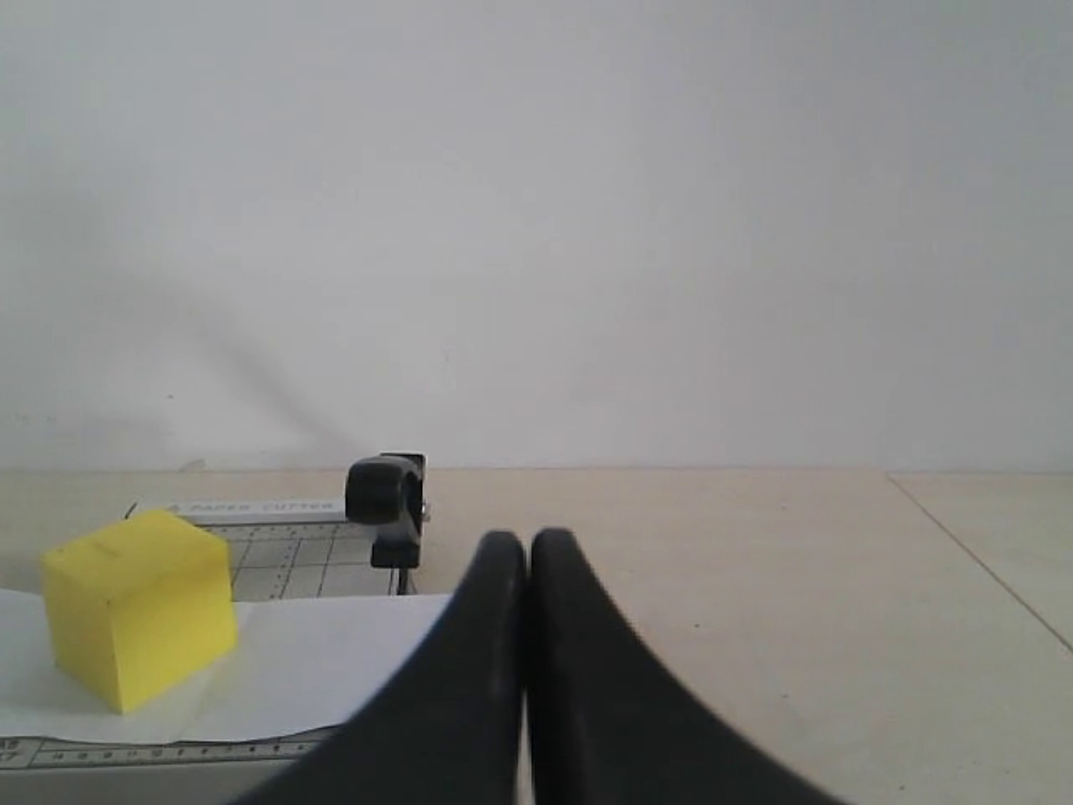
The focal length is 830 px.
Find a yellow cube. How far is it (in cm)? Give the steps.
Location: (139, 611)
Opposite edges: (112, 527), (172, 685)
Size in the image = sqrt((172 - 112)^2 + (685 - 527)^2) = 169 px
Physical size ≈ 8.4 cm
Distance = focal length * physical size / size in the image = 830 * 8.4 / 169 = 41.3 cm
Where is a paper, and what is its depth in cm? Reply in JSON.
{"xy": [311, 658], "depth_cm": 42.5}
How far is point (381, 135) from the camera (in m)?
0.606
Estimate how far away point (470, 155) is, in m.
0.614
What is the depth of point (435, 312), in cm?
66.0
